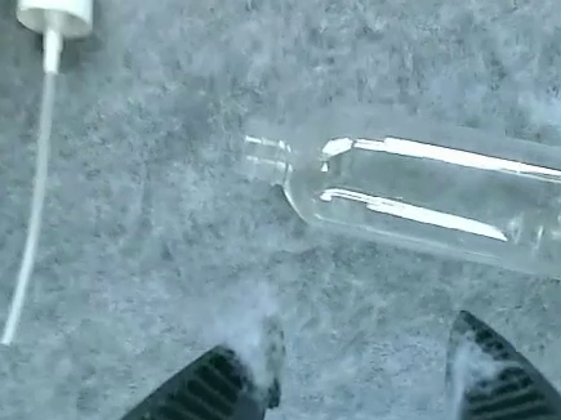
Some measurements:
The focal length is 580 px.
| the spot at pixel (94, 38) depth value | 21 centimeters |
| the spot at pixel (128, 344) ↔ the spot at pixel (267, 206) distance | 7 centimeters |
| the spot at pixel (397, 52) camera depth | 21 centimeters |
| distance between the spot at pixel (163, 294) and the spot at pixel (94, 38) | 9 centimeters |
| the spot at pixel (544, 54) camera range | 21 centimeters |
